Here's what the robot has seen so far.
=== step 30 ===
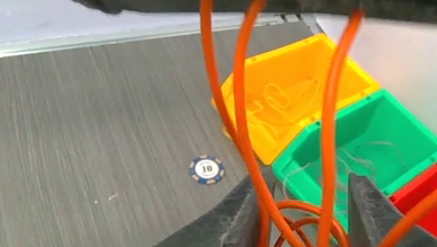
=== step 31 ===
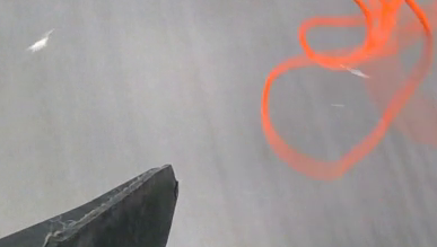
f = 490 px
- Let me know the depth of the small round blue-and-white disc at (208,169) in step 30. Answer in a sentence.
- Judging by eye, the small round blue-and-white disc at (208,169) in step 30 is 0.591 m from the camera.
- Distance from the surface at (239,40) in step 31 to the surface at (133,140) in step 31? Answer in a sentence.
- Measured point to point, the surface at (133,140) in step 31 and the surface at (239,40) in step 31 are 0.132 m apart.
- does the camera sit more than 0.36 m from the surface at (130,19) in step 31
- Yes
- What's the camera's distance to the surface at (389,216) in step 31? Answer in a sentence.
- The surface at (389,216) in step 31 has a depth from the camera of 0.397 m.
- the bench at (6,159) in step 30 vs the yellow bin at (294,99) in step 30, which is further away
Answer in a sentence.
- Comparing how far the bench at (6,159) in step 30 and the yellow bin at (294,99) in step 30 are from the camera, the farther is the yellow bin.
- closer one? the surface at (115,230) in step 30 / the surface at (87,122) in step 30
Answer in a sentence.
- Measured from the camera, the closer of the surface at (115,230) in step 30 and the surface at (87,122) in step 30 is the surface at (115,230) in step 30.
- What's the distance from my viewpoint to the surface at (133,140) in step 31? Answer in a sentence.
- The surface at (133,140) in step 31 sits 0.451 m from the camera.
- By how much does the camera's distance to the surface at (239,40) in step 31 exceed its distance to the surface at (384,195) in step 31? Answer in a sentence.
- The depth of the surface at (239,40) in step 31 exceeds that of the surface at (384,195) in step 31 by 0.062 m.
